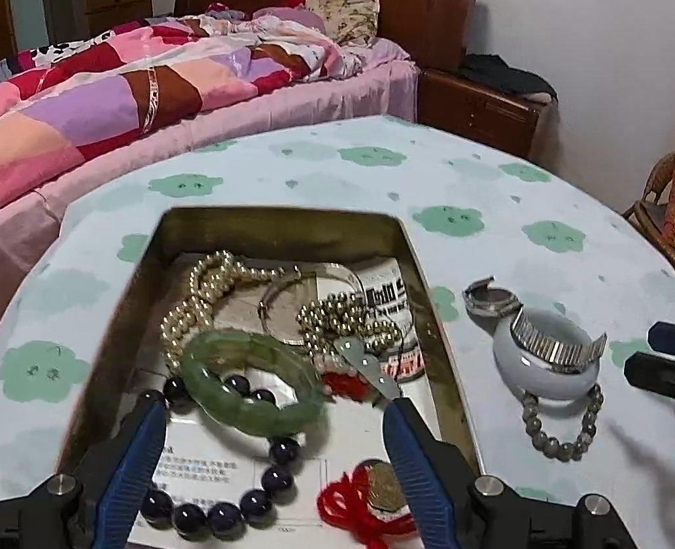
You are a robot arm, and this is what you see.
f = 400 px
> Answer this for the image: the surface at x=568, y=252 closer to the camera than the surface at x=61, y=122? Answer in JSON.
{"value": true}
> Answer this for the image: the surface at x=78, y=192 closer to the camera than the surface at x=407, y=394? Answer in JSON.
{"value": false}
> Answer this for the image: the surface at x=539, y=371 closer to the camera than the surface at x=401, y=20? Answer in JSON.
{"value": true}
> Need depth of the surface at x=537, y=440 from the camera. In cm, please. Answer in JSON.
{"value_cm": 18.2}
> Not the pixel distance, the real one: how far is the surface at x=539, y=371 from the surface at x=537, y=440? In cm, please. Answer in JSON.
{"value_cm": 3.6}
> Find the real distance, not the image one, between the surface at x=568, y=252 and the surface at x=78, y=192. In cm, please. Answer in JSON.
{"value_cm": 79.6}
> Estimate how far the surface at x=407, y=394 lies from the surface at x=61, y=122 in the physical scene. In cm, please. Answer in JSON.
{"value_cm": 83.9}
